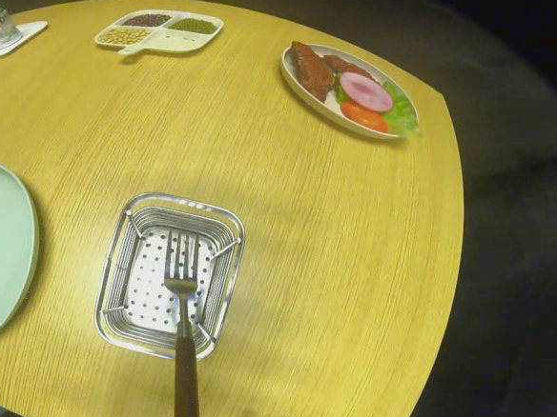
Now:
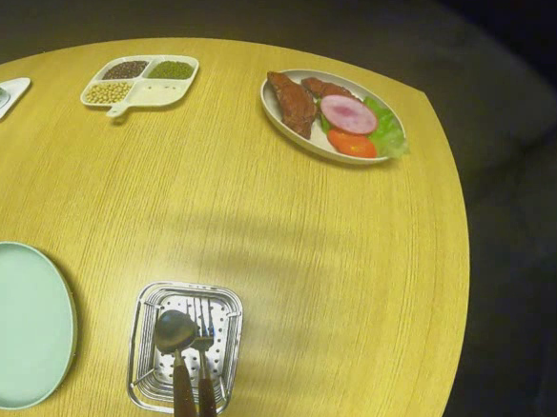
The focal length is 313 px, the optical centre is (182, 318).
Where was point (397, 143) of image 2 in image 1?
[409, 126]
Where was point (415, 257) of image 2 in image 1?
[412, 234]
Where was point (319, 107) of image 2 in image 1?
[338, 79]
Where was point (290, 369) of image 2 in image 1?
[271, 327]
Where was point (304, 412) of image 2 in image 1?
[282, 378]
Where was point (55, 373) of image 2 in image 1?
[8, 304]
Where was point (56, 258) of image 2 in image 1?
[31, 180]
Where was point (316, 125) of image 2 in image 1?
[331, 94]
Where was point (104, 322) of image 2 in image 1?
[74, 249]
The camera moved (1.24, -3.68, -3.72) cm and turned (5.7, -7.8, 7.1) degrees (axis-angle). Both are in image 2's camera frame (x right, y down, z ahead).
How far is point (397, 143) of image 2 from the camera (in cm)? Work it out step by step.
Same point in image 1: (409, 126)
Lens distortion: too large to triangulate
Depth by eye ≈ 27.0 cm
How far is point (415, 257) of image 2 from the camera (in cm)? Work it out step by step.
Same point in image 1: (412, 234)
Lens distortion: too large to triangulate
Depth by eye ≈ 29.2 cm
